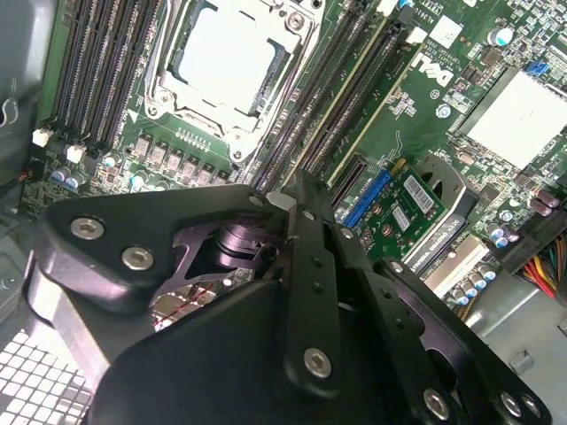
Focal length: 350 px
Query: So how far away from us is the processor socket at <232, 62> in this picture (centimetres)?
Result: 18.7 cm
Query: What distance separates the point at <280, 210> from the camera (centimetres)?
Result: 13.3 cm
Query: How much extra distance from the camera does the point at <444, 290> have compared with the point at <415, 152> (centimetres)?
Result: 3.3 cm
